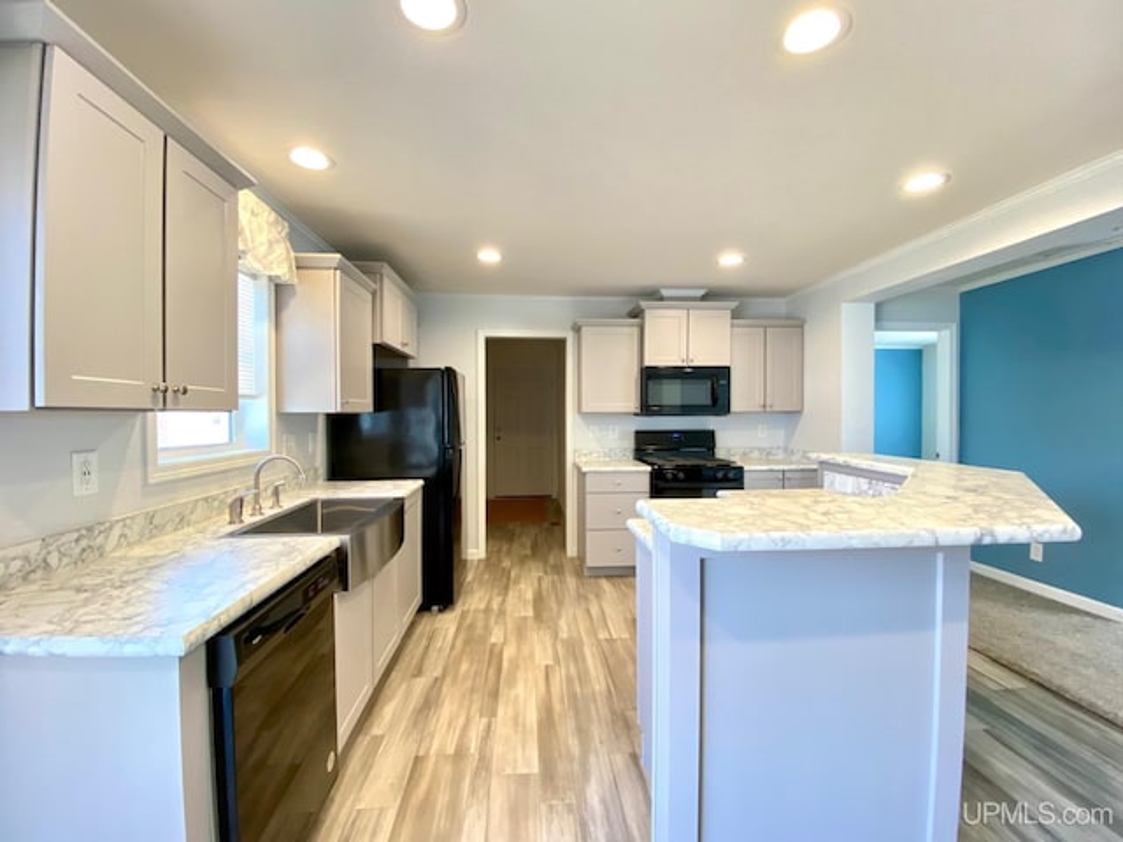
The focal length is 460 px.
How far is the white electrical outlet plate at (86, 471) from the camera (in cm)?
135.4
